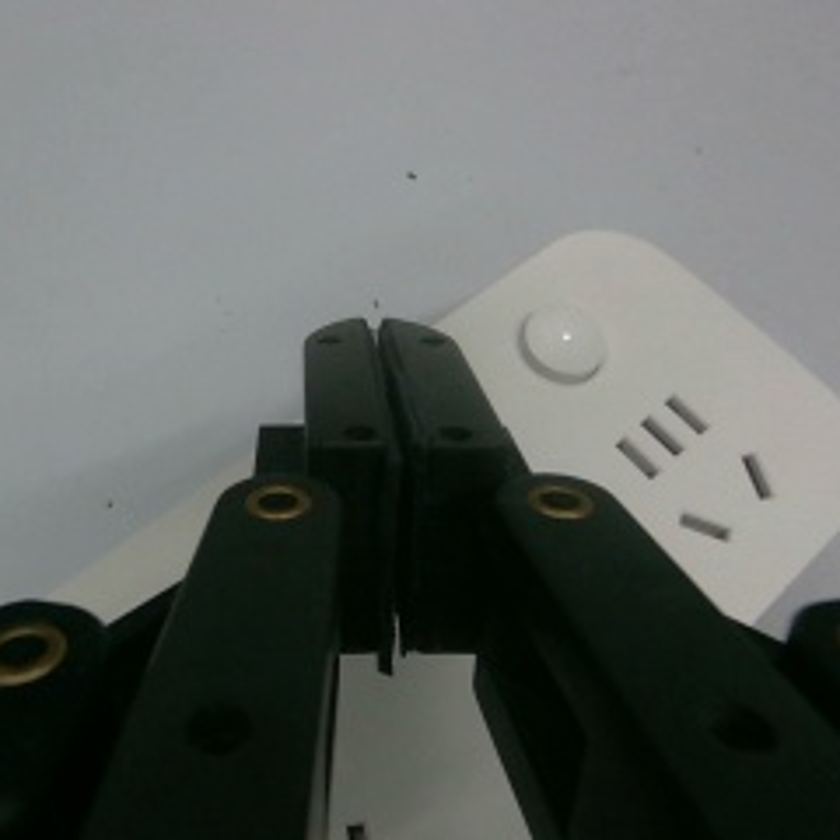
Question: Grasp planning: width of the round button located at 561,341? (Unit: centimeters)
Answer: 1.4 cm

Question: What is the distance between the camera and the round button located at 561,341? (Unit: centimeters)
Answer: 12.9 cm

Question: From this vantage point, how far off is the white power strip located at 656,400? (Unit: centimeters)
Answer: 12.7 cm

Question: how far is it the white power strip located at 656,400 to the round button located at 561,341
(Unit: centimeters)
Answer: 1.8 cm

